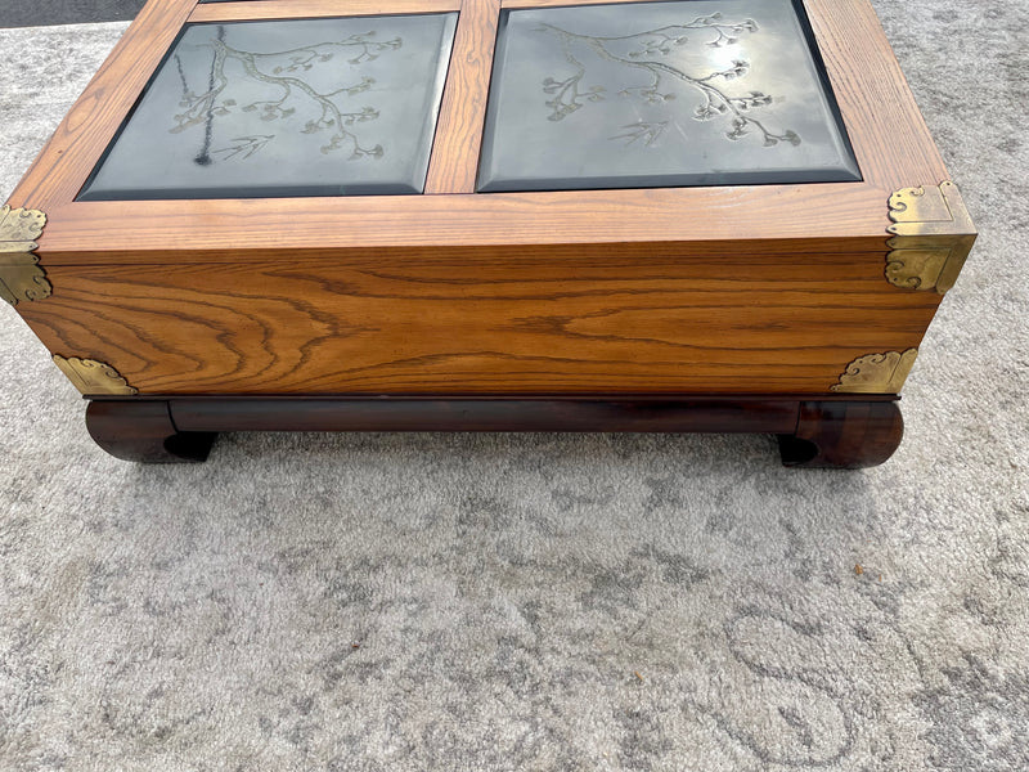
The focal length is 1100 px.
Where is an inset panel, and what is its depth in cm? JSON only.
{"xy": [284, 111], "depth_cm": 116.7}
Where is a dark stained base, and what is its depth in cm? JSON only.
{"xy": [627, 416], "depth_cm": 119.2}
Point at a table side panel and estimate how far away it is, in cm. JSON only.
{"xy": [482, 324], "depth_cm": 111.3}
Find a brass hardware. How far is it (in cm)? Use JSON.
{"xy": [929, 237], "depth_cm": 99.8}
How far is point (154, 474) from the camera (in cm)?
129.1
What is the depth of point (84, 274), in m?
1.082
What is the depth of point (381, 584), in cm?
117.0
